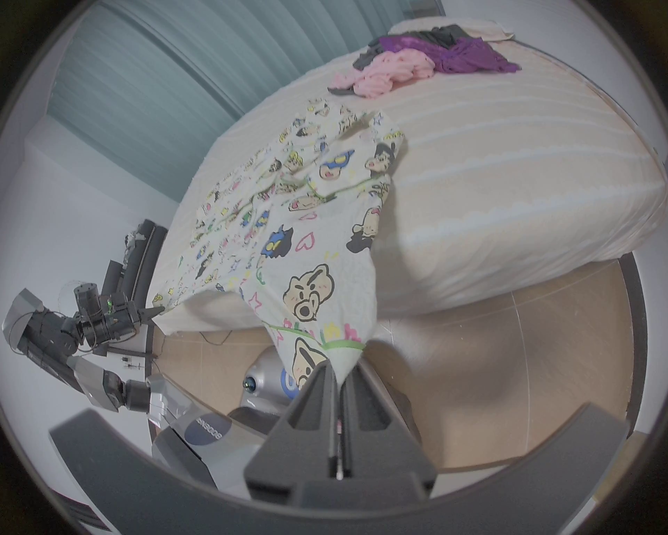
- the spot at pixel (447,347) z-depth (cm): 44.6
- the spot at pixel (189,221) z-depth (cm): 58.3
- the spot at pixel (277,359) z-depth (cm): 41.1
- the spot at pixel (448,225) z-depth (cm): 16.6
- the spot at pixel (363,106) z-depth (cm): 31.8
- the spot at pixel (344,172) z-depth (cm): 21.6
- the spot at pixel (344,155) camera depth (cm): 23.4
